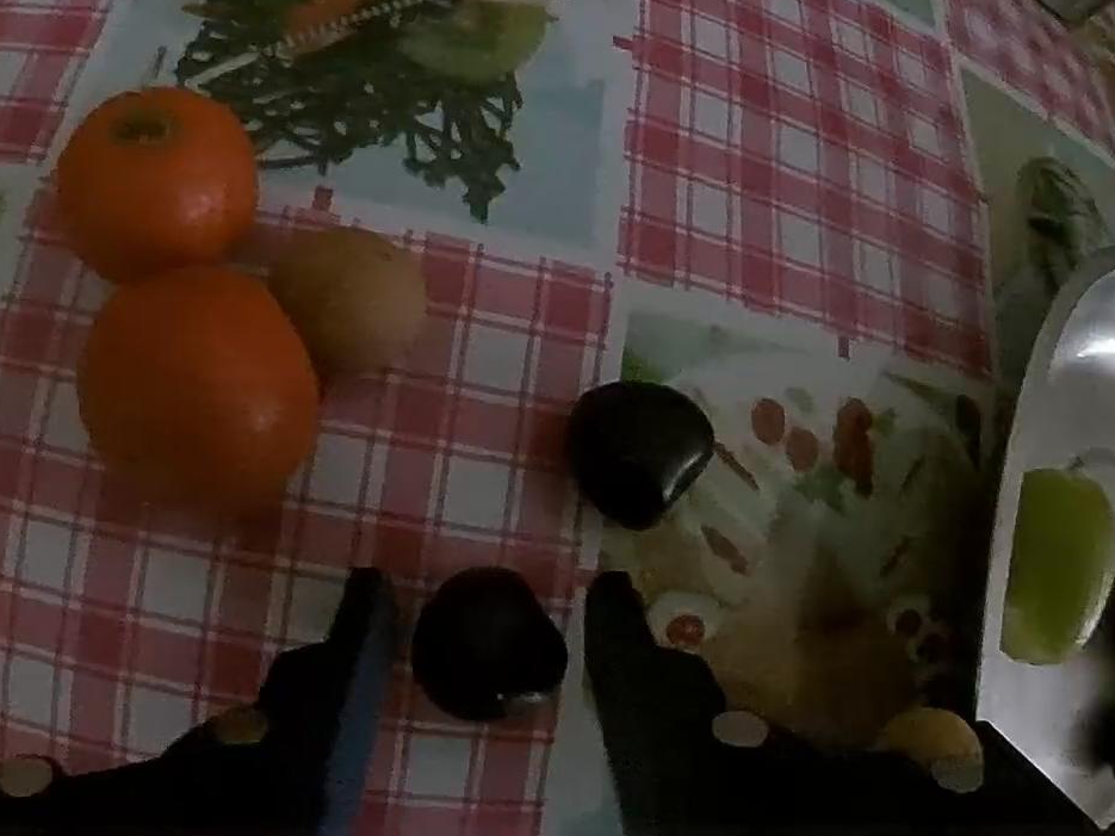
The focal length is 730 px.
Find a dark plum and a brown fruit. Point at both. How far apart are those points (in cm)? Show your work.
Dark plum: pixel (489, 643), depth ~ 11.4 cm
Brown fruit: pixel (350, 301), depth ~ 11.7 cm
Offset in the image plane ~ 6.0 cm
Depth offset = 11.7 - 11.4 = 0.3 cm
Total distance = sqrt(offset in the image plane**2 + depth offset**2) = sqrt(6.0**2 + 0.3**2) = 6.0 cm
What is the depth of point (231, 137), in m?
0.11
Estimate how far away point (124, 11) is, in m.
0.14
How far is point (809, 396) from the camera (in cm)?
15.8
